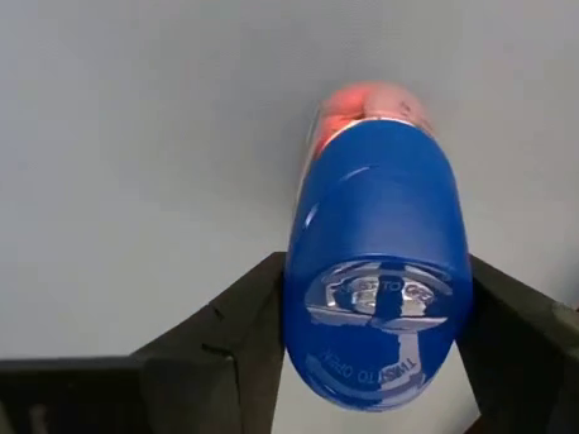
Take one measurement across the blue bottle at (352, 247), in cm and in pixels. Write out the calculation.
Physical size: about 3.7 cm
Edge pixels: (288, 247), (467, 247)
Size in the image = 467 - 288 = 179 px
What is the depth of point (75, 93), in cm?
15.0
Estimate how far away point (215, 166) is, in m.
0.162
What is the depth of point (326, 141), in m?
0.105
